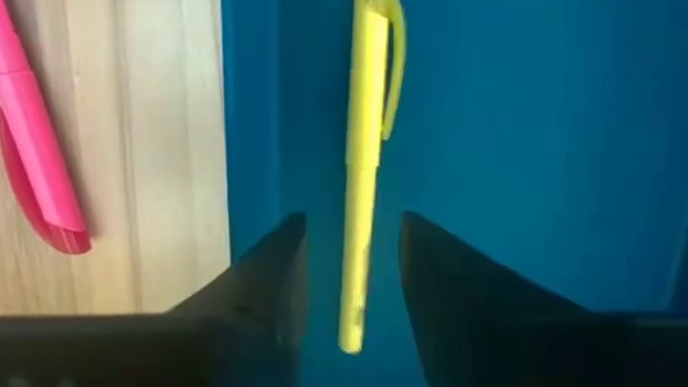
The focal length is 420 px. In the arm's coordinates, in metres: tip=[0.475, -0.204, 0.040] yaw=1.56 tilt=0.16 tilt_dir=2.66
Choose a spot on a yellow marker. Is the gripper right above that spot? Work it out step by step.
Yellow marker: pixel (364, 156)
Where the gripper would land: (334, 182)
Offset right in the image ≈ 0.009 m
Offset up in the image ≈ 0.012 m
Image right, in the arm's axes = (cos(yaw), sin(yaw)) = (cos(1.56), sin(1.56)) = (0.011, 1.000)
Image up, in the arm's axes = (-sin(yaw), cos(yaw)) = (-1.000, 0.011)
Move = offset right * image right + offset up * image up = 0.009 * (0.011, 1.000) + 0.012 * (-1.000, 0.011) = (-0.012, 0.009) m
Target = tip + move = (0.475, -0.204) + (-0.012, 0.009) = (0.463, -0.195) m
Length of the move = sqrt((-0.012)^2 + 0.009^2) = 0.015 m
Lined up (within 0.02 m)? 0.015 < 0.02, so yes
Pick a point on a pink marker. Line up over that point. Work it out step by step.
Pink marker: pixel (22, 118)
Where the gripper would land: (334, 182)
Offset right in the image ≈ -0.102 m
Offset up in the image ≈ 0.026 m
Image right, in the arm's axes = (cos(yaw), sin(yaw)) = (cos(1.56), sin(1.56)) = (0.011, 1.000)
Image up, in the arm's axes = (-sin(yaw), cos(yaw)) = (-1.000, 0.011)
Move = offset right * image right + offset up * image up = -0.102 * (0.011, 1.000) + 0.026 * (-1.000, 0.011) = (-0.027, -0.102) m
Target = tip + move = (0.475, -0.204) + (-0.027, -0.102) = (0.448, -0.306) m
Length of the move = sqrt((-0.027)^2 + (-0.102)^2) = 0.106 m
Lined up to begin with (within 0.02 m)? 0.106 >= 0.02, so no
